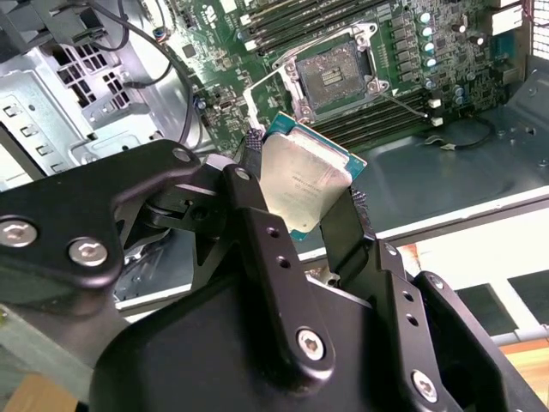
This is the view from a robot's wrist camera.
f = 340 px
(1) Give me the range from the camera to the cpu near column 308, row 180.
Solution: 14.4 centimetres
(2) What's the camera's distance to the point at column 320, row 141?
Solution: 14.6 centimetres
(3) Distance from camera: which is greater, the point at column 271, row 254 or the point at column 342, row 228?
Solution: the point at column 342, row 228
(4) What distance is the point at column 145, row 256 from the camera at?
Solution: 36.5 centimetres
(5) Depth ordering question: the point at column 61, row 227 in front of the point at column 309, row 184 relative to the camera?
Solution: yes
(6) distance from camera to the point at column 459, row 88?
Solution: 33.3 centimetres
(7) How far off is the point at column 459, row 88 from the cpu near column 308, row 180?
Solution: 27.4 centimetres
